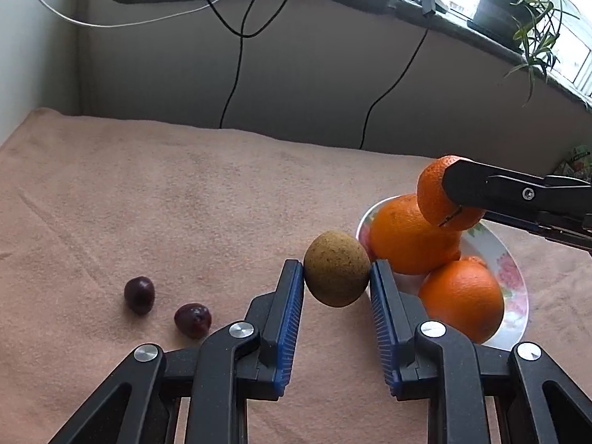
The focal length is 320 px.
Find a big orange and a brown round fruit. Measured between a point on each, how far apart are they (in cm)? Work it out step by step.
Big orange: at (408, 237), depth ~ 21.4 cm
Brown round fruit: at (336, 276), depth ~ 12.2 cm
Gap across the image ~ 4.9 cm
Depth gap = 21.4 - 12.2 = 9.2 cm
Total distance = sqrt(gap across the image**2 + depth gap**2) = sqrt(4.9**2 + 9.2**2) = 10.4 cm
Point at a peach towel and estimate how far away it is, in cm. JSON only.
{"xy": [135, 205], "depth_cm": 22.9}
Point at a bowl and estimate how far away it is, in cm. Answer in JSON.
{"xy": [507, 261], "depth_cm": 28.5}
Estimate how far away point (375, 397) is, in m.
0.177
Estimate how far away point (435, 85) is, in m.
0.524
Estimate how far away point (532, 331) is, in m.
0.255
